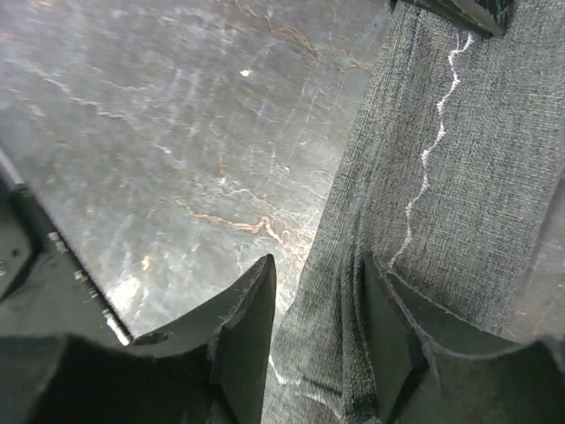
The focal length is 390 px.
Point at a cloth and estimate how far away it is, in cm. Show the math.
Position in the image: (460, 140)
Edges: (335, 178), (531, 250)
Span in the image = √((531 − 335)² + (250 − 178)²) = 209 px
Real span ≈ 8.2 cm
Depth = focal length × real span / span in the image = 390 × 8.2 / 209 = 15.3 cm
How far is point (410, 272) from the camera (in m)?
0.162
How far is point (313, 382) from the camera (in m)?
0.172
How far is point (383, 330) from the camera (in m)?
0.099
